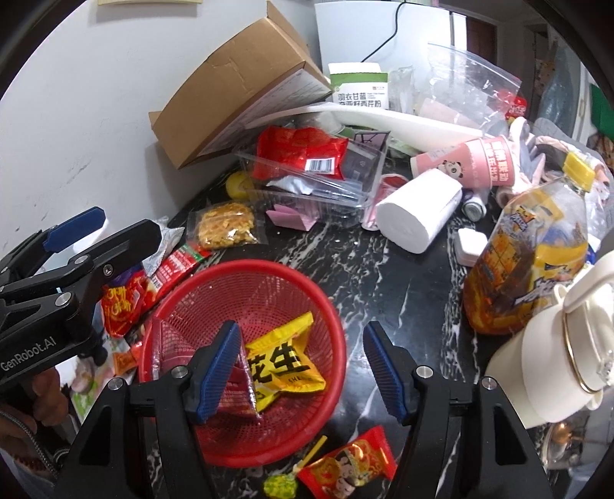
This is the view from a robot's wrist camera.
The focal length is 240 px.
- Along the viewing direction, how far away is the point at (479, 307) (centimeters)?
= 18.1
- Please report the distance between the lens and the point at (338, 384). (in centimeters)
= 14.1
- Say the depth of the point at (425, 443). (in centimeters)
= 4.4
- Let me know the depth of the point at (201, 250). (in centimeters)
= 31.4
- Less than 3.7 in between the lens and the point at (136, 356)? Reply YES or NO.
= NO
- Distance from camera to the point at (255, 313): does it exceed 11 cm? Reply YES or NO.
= YES
